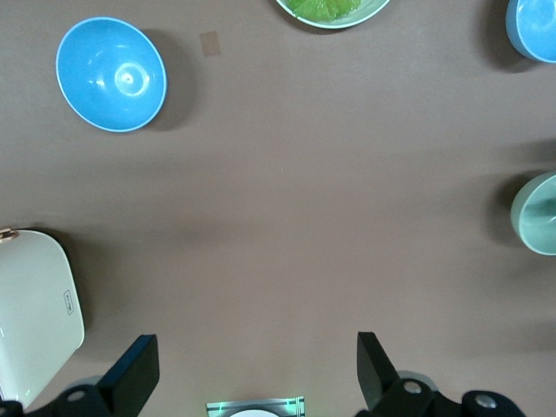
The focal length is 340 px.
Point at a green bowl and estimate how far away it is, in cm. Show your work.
Position in the image: (536, 213)
Edges: (532, 179), (532, 250)
Size in pixels = 250 − 179 = 71 px
Real size ≈ 10.8 cm
Distance = focal length × real size ÷ size in pixels = 340 × 10.8 ÷ 71 = 51.7 cm
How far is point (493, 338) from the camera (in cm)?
63.3
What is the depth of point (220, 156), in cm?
50.9
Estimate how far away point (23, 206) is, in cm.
52.2
